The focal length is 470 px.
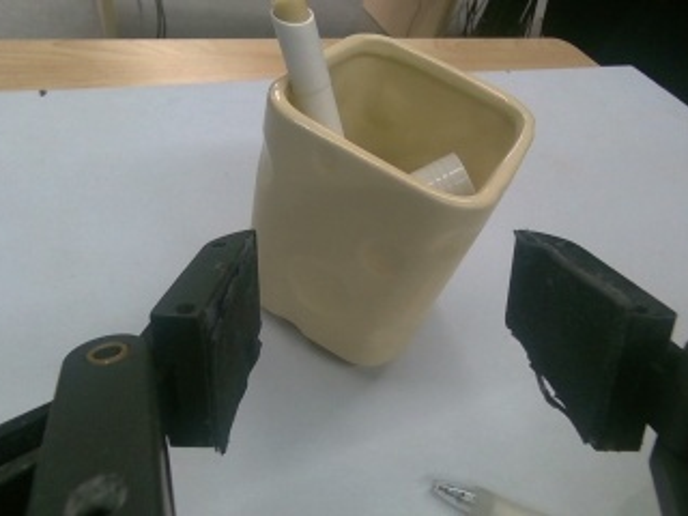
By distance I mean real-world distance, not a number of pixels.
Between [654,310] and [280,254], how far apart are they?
13.4cm

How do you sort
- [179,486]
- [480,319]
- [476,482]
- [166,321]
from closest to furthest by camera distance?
1. [166,321]
2. [179,486]
3. [476,482]
4. [480,319]

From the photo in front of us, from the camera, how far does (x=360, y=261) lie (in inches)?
6.36

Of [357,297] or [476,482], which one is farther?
[476,482]

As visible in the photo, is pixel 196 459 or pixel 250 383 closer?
pixel 196 459

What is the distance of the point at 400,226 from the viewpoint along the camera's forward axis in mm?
144

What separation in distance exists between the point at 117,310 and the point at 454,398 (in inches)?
6.29

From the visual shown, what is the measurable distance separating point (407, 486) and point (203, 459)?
81 millimetres

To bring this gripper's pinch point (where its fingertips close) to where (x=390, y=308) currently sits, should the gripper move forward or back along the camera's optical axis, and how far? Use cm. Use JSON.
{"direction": "forward", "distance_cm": 6.1}

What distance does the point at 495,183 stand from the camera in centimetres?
14.3

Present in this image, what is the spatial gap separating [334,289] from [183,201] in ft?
0.415

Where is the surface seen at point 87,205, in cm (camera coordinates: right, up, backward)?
(-13.5, 2.8, -24.3)

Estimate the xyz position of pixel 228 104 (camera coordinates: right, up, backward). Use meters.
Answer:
(-0.081, 0.108, -0.327)

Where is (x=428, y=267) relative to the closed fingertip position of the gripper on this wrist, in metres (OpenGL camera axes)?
(0.020, -0.001, -0.042)

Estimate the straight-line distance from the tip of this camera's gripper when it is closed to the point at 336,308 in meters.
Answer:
0.076

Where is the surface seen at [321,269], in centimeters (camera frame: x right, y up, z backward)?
(-0.8, -0.4, -17.5)

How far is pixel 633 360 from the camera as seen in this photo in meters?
0.071

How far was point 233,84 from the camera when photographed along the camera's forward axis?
0.344 metres

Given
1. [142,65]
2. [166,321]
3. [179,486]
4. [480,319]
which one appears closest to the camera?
[166,321]

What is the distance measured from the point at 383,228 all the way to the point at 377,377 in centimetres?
9.4

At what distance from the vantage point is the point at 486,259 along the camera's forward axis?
285 mm

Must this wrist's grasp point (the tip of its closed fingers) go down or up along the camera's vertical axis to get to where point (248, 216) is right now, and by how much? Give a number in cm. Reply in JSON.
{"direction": "up", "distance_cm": 2.6}

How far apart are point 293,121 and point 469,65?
422mm

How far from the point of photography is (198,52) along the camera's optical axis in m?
0.398

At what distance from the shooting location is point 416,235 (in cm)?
14.4

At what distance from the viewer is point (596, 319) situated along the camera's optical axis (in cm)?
7.6

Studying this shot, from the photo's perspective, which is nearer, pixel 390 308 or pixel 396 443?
pixel 390 308
